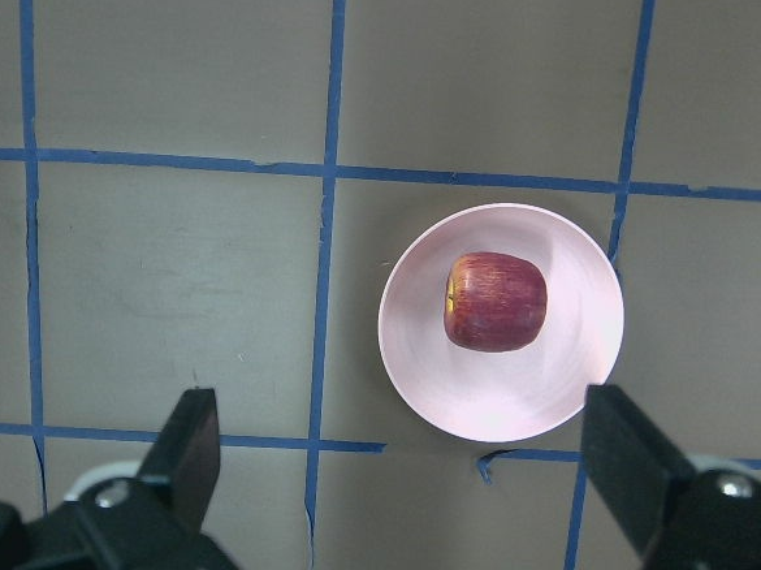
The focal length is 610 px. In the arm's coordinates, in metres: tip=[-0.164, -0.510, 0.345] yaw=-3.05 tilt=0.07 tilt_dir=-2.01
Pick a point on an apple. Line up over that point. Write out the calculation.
Apple: at (496, 290)
Spot straight below the gripper: (364, 242)
Error right in the picture ≈ 0.090 m
Error up in the picture ≈ -0.027 m
Picture right, in the arm's axes = (cos(yaw), sin(yaw)) = (cos(-3.05), sin(-3.05)) = (-0.996, -0.091)
Picture up, in the arm's axes = (-sin(yaw), cos(yaw)) = (0.091, -0.996)
Move = error right × picture right + error up × picture up = 0.090 × (-0.996, -0.091) + (-0.027) × (0.091, -0.996) = (-0.092, 0.019) m
Goal = tip + move = (-0.164, -0.510) + (-0.092, 0.019) = (-0.256, -0.491) m
Length of the move = √((-0.092)² + 0.019²) = 0.094 m
Lined up already (within 0.02 m)? 0.094 ≥ 0.02, so no
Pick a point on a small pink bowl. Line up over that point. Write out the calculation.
Small pink bowl: at (488, 397)
Spot straight below the gripper: (364, 242)
Error right in the picture ≈ 0.102 m
Error up in the picture ≈ -0.134 m
Picture right, in the arm's axes = (cos(yaw), sin(yaw)) = (cos(-3.05), sin(-3.05)) = (-0.996, -0.091)
Picture up, in the arm's axes = (-sin(yaw), cos(yaw)) = (0.091, -0.996)
Move = error right × picture right + error up × picture up = 0.102 × (-0.996, -0.091) + (-0.134) × (0.091, -0.996) = (-0.114, 0.124) m
Goal = tip + move = (-0.164, -0.510) + (-0.114, 0.124) = (-0.278, -0.386) m
Length of the move = √((-0.114)² + 0.124²) = 0.168 m
Lined up already (within 0.02 m)? 0.168 ≥ 0.02, so no
